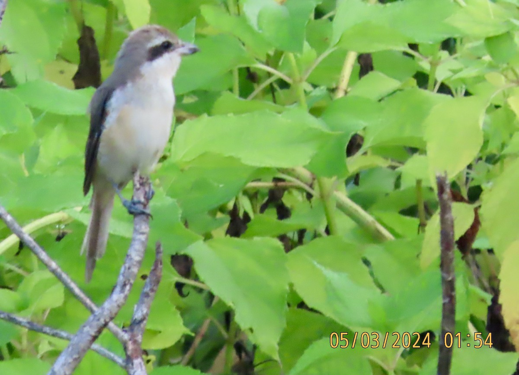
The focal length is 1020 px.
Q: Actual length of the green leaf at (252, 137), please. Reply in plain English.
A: Tip to tip, the green leaf at (252, 137) measures about 10.8 cm.
